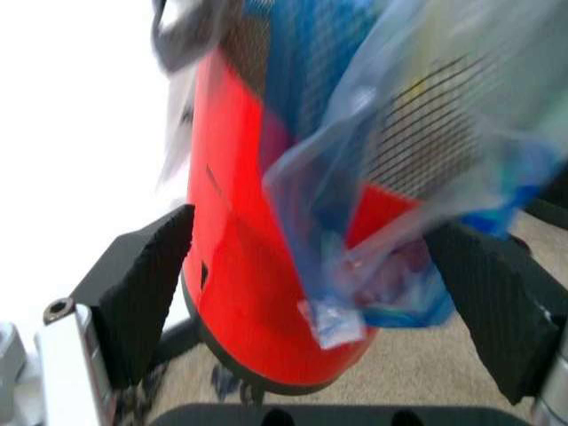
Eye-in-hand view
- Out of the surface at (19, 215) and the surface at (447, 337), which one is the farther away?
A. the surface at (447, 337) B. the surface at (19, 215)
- A
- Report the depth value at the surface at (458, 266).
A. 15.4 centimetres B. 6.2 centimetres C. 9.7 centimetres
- C
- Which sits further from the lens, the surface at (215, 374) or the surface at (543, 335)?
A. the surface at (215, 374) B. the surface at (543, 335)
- A
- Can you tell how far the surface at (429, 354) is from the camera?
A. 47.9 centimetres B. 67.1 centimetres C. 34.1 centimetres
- A
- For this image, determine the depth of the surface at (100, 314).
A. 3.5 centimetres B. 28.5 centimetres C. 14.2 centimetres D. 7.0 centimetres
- D
